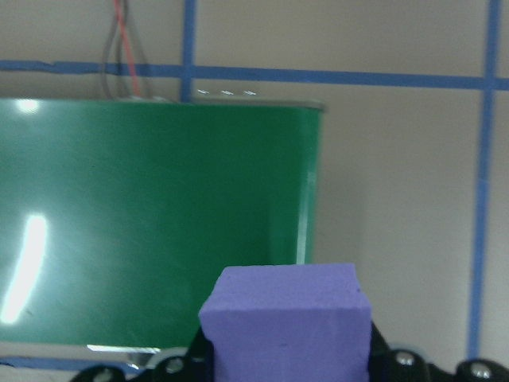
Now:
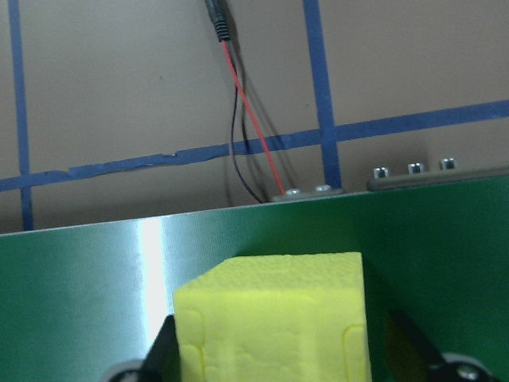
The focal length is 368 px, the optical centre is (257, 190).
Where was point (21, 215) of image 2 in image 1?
out of view
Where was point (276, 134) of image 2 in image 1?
[145, 62]
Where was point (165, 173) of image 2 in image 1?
[41, 78]
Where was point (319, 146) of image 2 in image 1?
[179, 79]
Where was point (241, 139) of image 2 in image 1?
[115, 62]
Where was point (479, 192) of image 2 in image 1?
[263, 116]
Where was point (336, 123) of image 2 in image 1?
[195, 63]
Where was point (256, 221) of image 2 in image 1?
[100, 113]
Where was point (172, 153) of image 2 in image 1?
[51, 63]
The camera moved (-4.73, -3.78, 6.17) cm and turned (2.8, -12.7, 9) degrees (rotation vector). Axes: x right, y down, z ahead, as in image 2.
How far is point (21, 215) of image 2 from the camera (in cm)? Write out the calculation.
In image 1: out of view, so can't triangulate
Depth ≈ 29.0 cm
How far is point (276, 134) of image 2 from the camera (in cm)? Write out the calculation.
In image 1: (145, 62)
Lens distortion: small
Corrected for the turn = (145, 62) rotated by (-2.8, 12.7, -9) degrees = (215, 99)
Parallax in x = 215 − 276 = -61 px
Pixels from centre = 215 − 257 = -42 px
Depth = (focal length × move right − pixels from centre × move ahead) ÷ parallax = (368 × (-4.73) − (-42) × 6.17) ÷ (-61) = (-1740.64 − (-259.14)) ÷ (-61) = -1481.5 ÷ (-61) = 24.3 cm
